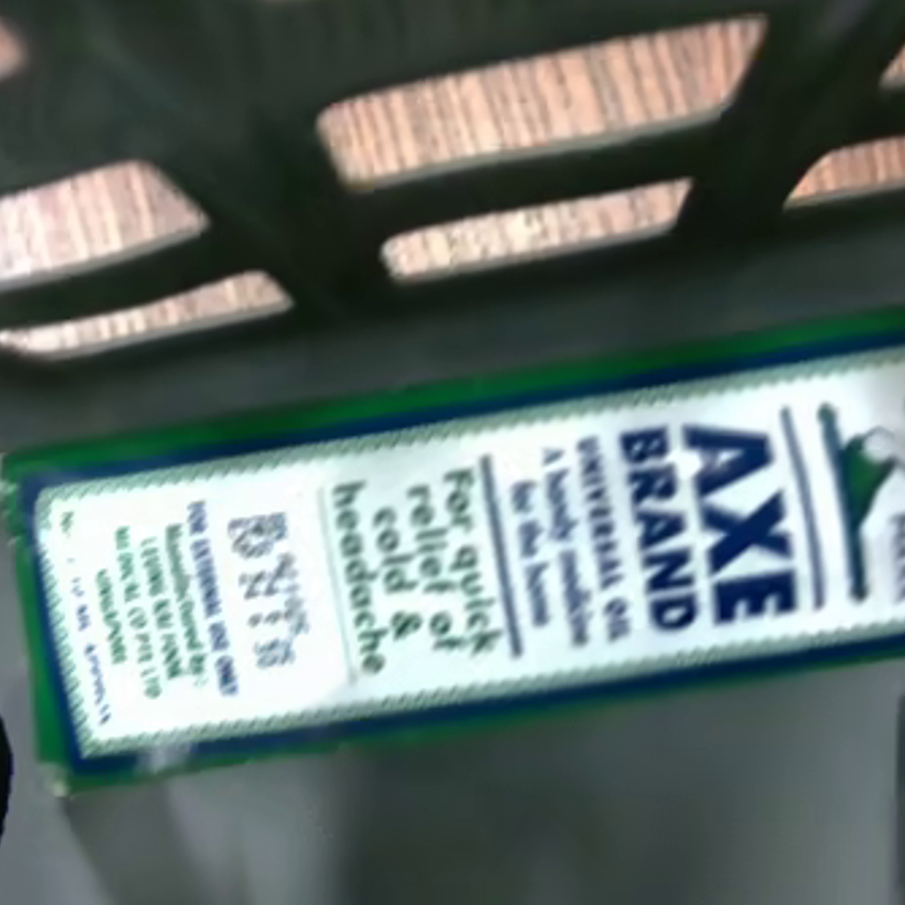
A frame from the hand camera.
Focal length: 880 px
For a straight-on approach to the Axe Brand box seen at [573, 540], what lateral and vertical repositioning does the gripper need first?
Right 1.0 centimeters / up 3.0 centimeters.

